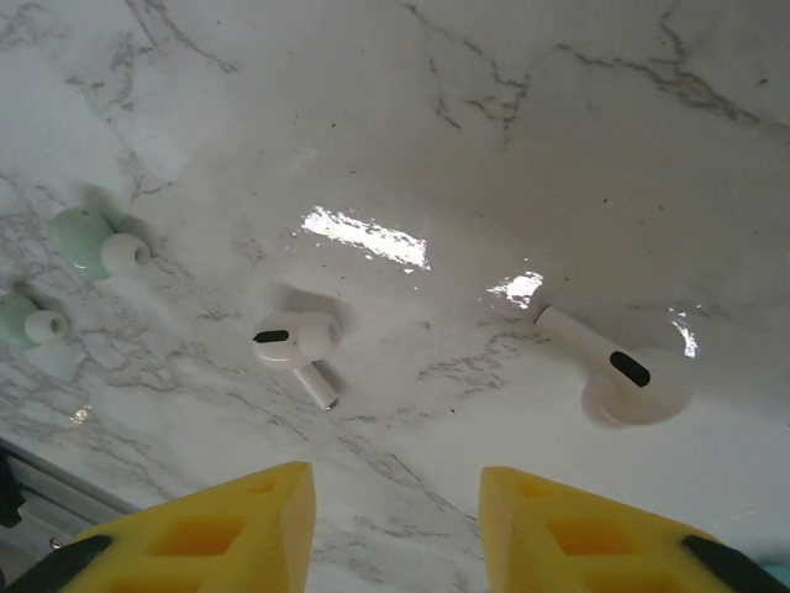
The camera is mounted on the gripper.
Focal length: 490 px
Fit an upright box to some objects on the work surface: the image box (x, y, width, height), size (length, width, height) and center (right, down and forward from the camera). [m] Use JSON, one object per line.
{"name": "white wireless earbud", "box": [253, 313, 86, 98], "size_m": [0.032, 0.017, 0.015], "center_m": [-0.022, 0.018, 0.130]}

